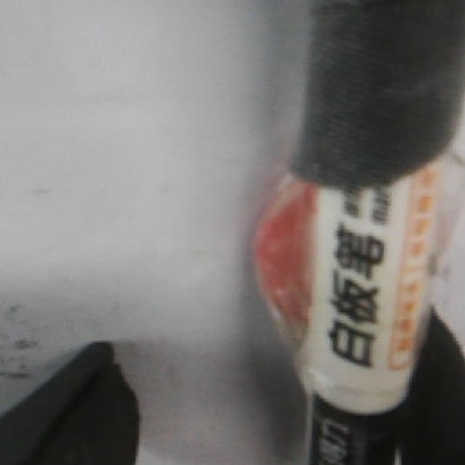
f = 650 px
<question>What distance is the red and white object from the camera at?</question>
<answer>7.2 cm</answer>
